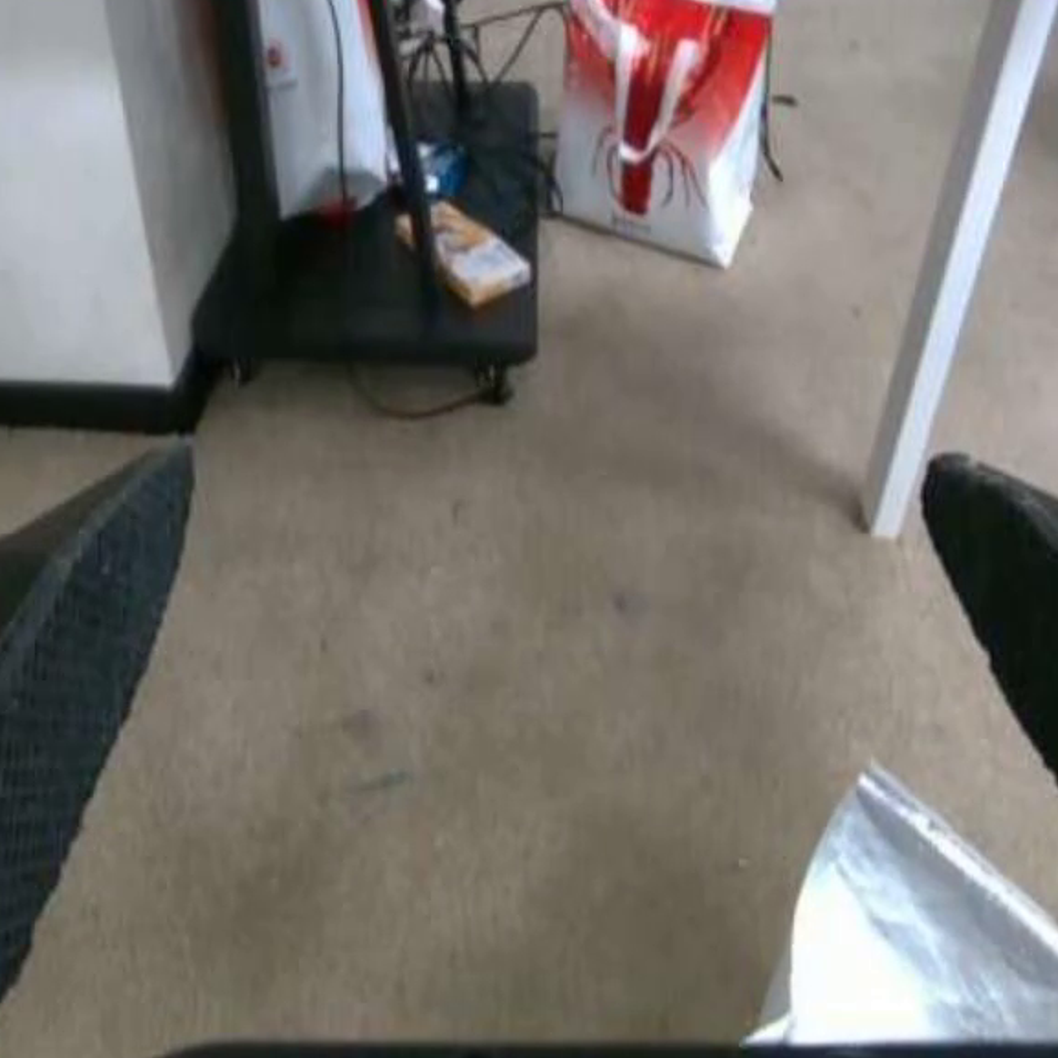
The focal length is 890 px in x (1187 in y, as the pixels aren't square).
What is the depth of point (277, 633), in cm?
86.4
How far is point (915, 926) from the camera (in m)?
0.384
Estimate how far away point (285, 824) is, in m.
0.730
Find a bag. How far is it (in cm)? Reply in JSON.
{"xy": [668, 30], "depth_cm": 123.6}
